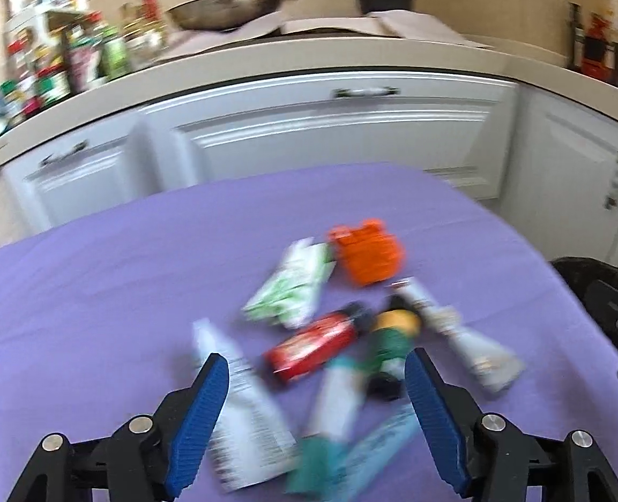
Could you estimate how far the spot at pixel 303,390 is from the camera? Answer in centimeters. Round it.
17 cm.
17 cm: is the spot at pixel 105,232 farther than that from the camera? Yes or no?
Yes.
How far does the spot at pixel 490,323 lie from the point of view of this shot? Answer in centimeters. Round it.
19 cm.
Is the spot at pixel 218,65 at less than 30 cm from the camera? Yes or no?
No.
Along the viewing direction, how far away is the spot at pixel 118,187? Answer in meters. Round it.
0.58 m.
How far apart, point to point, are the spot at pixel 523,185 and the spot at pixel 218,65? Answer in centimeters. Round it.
73 cm.
